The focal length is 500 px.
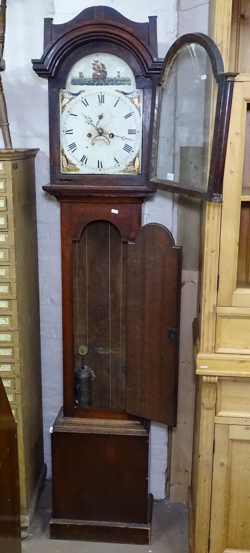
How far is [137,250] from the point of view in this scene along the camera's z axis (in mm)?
1979

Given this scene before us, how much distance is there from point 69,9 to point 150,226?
3.15 feet

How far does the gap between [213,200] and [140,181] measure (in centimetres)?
53

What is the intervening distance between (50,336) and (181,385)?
2.15 feet

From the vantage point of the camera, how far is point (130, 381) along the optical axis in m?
2.08

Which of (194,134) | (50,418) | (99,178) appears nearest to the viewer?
(194,134)

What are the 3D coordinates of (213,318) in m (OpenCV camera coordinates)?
(0.30, 0.14, 1.71)

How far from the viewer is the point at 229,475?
1807 millimetres

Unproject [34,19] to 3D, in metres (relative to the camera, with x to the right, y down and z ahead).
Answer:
(-0.38, -1.08, 2.11)

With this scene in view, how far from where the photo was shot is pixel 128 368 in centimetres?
207

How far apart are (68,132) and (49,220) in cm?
46

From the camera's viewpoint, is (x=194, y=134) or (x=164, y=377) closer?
(x=194, y=134)

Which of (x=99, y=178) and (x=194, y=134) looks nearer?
(x=194, y=134)

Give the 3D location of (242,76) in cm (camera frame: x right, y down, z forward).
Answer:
(36, -61, 154)

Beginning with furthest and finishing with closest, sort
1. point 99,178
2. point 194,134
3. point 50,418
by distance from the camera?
point 50,418 → point 99,178 → point 194,134

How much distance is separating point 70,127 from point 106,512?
5.30 ft

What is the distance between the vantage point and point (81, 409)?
7.16ft

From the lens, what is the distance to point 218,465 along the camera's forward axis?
1797 millimetres

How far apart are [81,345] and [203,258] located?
0.80 meters

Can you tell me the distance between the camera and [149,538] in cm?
214

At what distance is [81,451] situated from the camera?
2.14 metres

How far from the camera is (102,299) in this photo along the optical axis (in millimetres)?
2182

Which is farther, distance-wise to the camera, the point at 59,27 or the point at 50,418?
the point at 50,418
